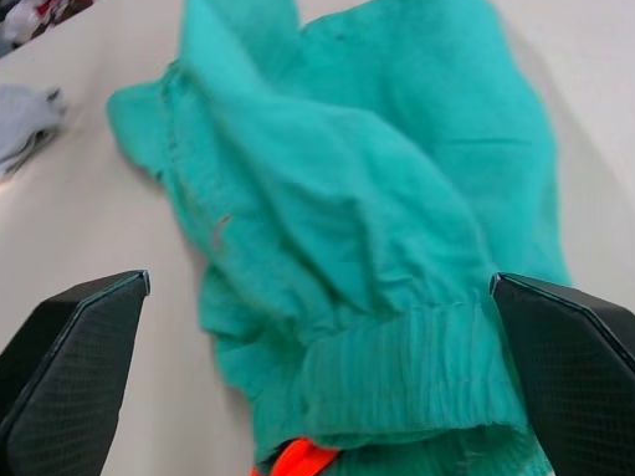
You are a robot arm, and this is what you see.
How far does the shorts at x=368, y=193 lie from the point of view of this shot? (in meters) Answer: Around 0.125 meters.
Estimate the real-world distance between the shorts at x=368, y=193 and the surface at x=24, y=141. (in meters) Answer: Around 0.381 meters.
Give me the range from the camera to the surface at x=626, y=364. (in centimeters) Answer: Around 6.6 centimeters.
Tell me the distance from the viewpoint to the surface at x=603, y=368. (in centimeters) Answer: Around 7.0 centimeters.
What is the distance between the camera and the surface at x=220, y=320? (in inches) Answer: Around 7.0 inches.
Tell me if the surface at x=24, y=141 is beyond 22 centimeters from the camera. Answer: Yes.
